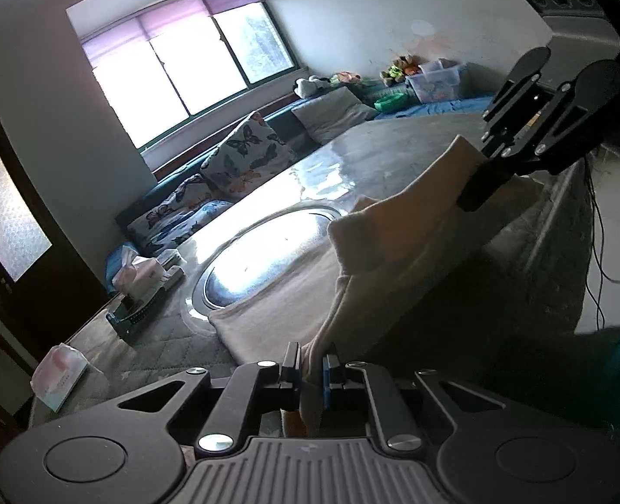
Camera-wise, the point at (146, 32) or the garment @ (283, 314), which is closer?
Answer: The garment @ (283, 314) is the nearer one.
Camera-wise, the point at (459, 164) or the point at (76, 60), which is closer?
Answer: The point at (459, 164) is the nearer one.
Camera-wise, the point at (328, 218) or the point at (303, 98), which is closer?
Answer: The point at (328, 218) is the nearer one.
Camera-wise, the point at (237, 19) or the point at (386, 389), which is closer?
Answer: The point at (386, 389) is the nearer one.
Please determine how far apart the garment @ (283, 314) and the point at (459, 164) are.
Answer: Straight line: 0.227 m.
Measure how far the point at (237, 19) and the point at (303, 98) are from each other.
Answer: Best guess: 1.418 m.
